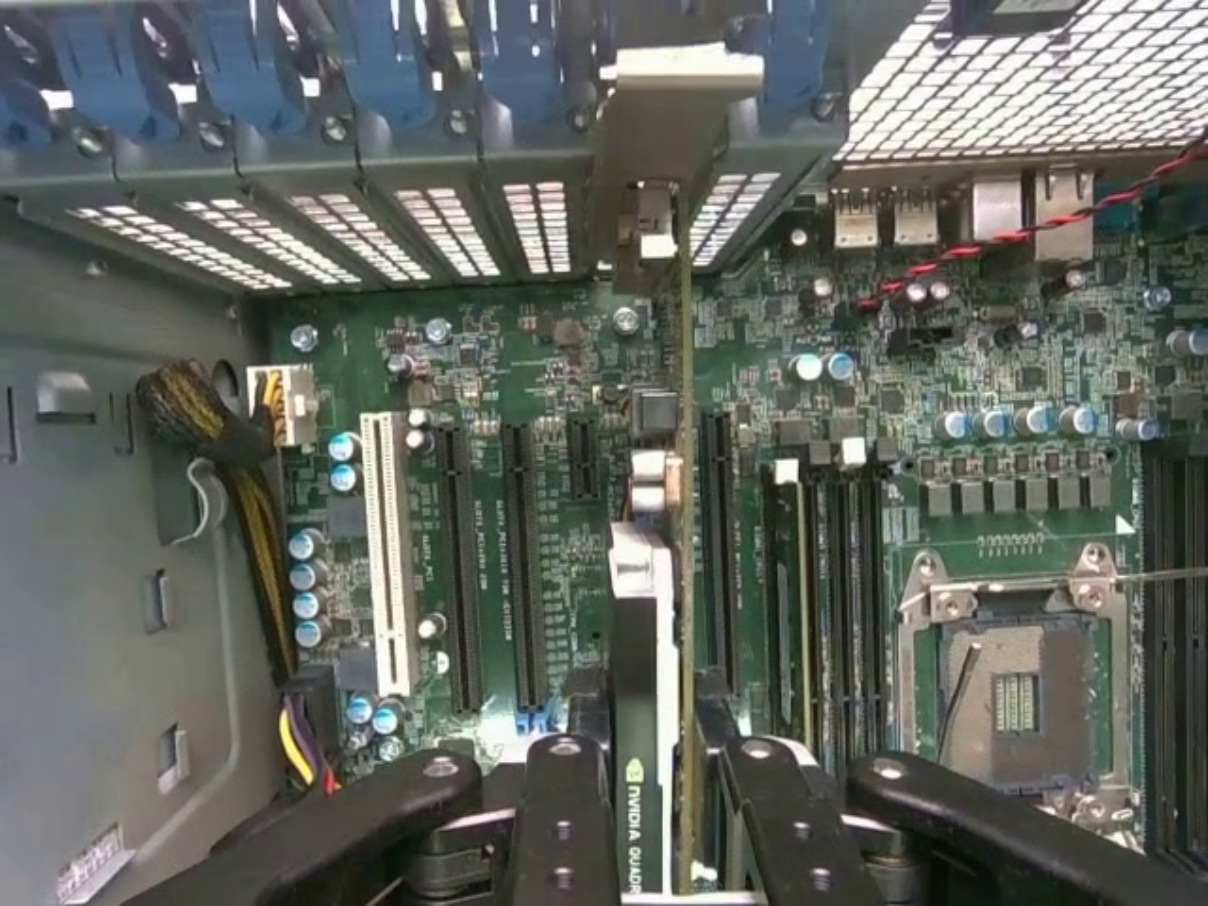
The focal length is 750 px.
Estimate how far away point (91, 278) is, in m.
0.156
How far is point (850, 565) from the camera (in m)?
0.234
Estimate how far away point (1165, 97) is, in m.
0.164
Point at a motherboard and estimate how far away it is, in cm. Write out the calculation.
Position in the image: (929, 482)
Edges: (289, 533), (1184, 533)
Size in the image = 1184 - 289 = 895 px
Actual size: about 28.6 cm
Depth = focal length * actual size / size in the image = 750 * 28.6 / 895 = 24.0 cm
